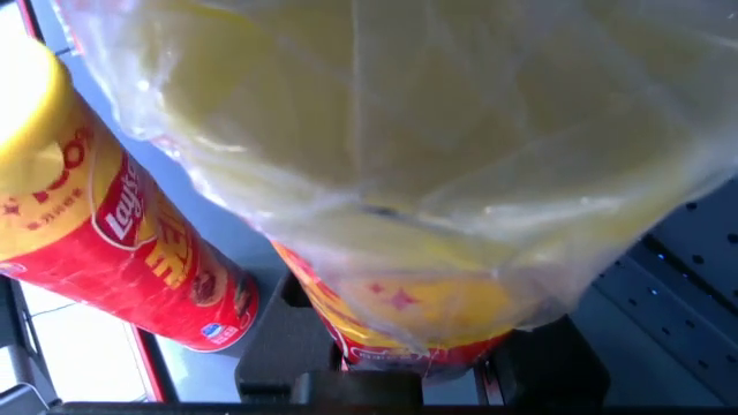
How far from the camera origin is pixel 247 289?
0.271 m

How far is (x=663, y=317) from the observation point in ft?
0.835

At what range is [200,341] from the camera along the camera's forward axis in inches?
9.57

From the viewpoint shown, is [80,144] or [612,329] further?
[612,329]

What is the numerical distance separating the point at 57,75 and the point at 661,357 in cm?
36.9

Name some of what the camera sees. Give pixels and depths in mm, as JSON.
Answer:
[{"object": "standing can", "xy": [115, 242], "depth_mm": 147}]

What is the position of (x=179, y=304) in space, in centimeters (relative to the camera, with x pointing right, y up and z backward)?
(-10.0, -5.2, -19.9)

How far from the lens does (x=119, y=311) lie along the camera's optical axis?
174mm

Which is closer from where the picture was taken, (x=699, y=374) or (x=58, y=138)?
(x=58, y=138)

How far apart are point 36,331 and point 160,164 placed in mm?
295

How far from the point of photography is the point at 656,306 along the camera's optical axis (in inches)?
10.03

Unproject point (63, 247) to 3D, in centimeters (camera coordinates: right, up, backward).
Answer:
(-10.7, -1.4, -13.1)

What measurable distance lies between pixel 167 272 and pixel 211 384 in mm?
124

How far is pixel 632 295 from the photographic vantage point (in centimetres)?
26.6

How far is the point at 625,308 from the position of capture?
27.4 cm

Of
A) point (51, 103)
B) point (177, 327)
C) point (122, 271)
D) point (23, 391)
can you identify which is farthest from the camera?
point (23, 391)

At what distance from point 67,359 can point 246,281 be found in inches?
12.76

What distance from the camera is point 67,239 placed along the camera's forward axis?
0.131m
